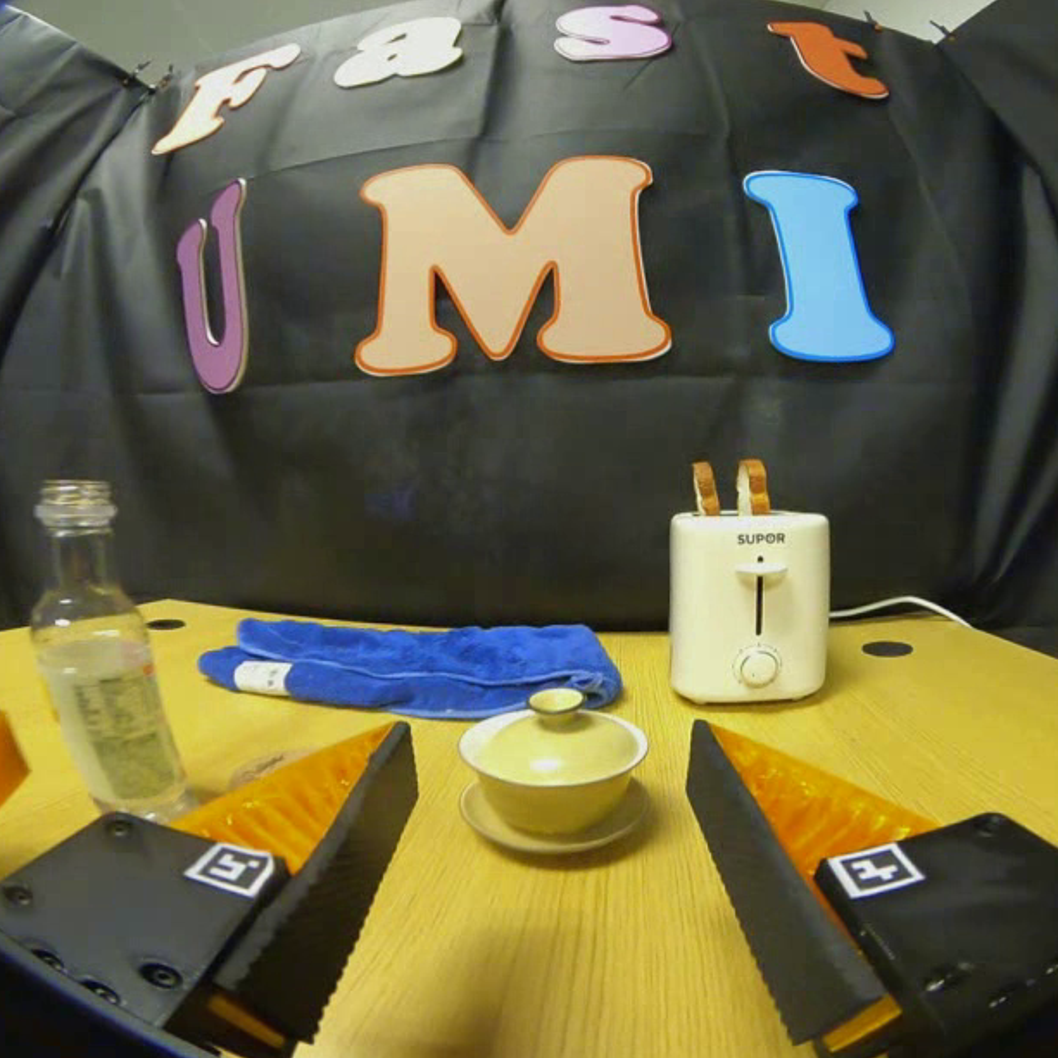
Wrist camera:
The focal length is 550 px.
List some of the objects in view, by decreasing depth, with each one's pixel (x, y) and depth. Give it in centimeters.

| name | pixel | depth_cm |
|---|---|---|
| colorful letter sign | [218, 359] | 62.3 |
| colorful letter sign | [579, 233] | 60.5 |
| colorful letter sign | [829, 318] | 59.0 |
| blue towel | [468, 672] | 44.8 |
| white toaster | [749, 594] | 39.9 |

